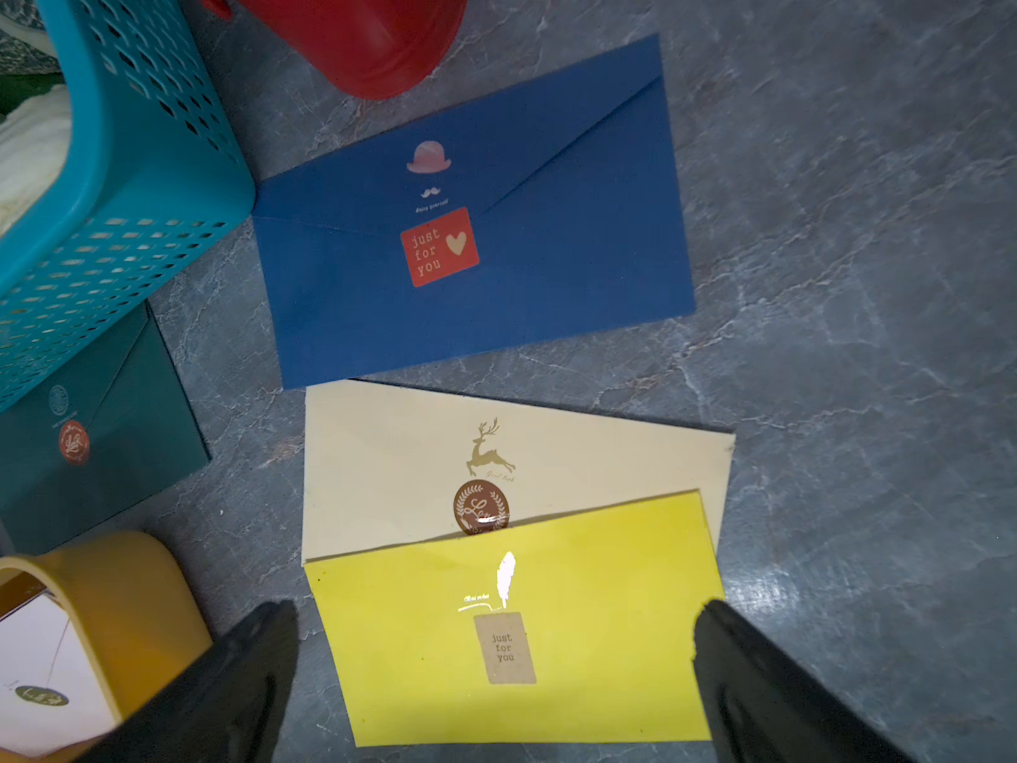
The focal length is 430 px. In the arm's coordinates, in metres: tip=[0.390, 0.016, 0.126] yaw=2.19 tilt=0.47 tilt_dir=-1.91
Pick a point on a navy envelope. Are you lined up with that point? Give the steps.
Navy envelope: at (555, 283)
Going straight down, the gripper lands at: (564, 472)
Offset right in the image ≈ -0.005 m
Offset up in the image ≈ 0.084 m
Image right, in the arm's axes = (cos(yaw), sin(yaw)) = (cos(2.19), sin(2.19)) = (-0.580, 0.814)
Image up, in the arm's axes = (-sin(yaw), cos(yaw)) = (-0.814, -0.580)
Move = offset right · image right + offset up · image up = -0.005 · (-0.580, 0.814) + 0.084 · (-0.814, -0.580) = (-0.065, -0.053) m
New position = tip + move = (0.390, 0.016) + (-0.065, -0.053) = (0.325, -0.037) m
Distance to move = √((-0.065)² + (-0.053)²) = 0.084 m
Lined up (within 0.02 m)? 0.084 ≥ 0.02, so no
